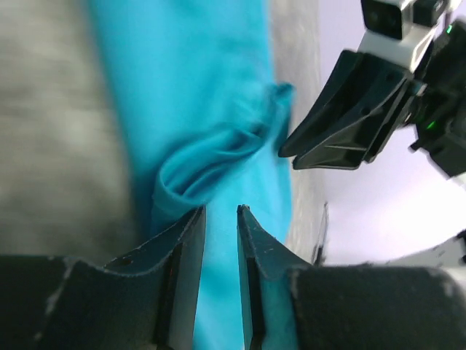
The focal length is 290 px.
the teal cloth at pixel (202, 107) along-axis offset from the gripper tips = 2.6 inches
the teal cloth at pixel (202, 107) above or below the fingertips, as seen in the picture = above
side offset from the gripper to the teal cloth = 0.5 inches left
